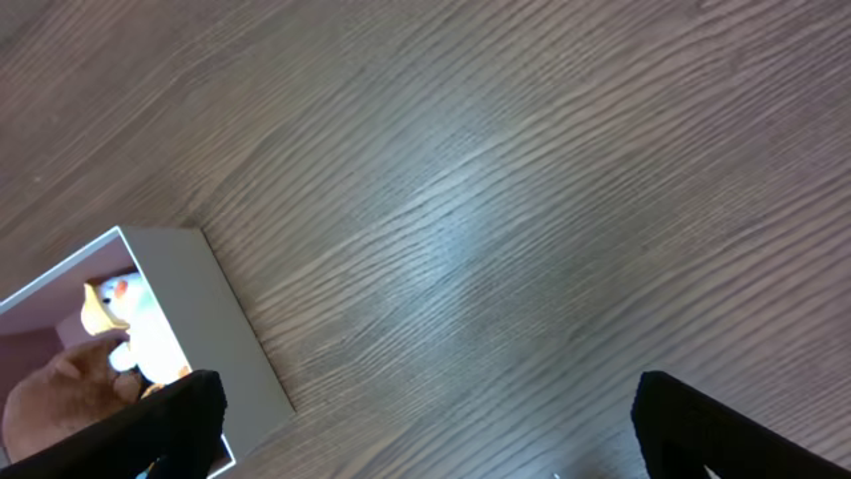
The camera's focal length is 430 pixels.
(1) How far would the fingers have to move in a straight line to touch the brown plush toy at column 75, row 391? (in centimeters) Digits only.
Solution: 38.2
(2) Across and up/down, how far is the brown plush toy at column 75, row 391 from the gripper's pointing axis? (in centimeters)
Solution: 27.9 to the left and 18.3 down
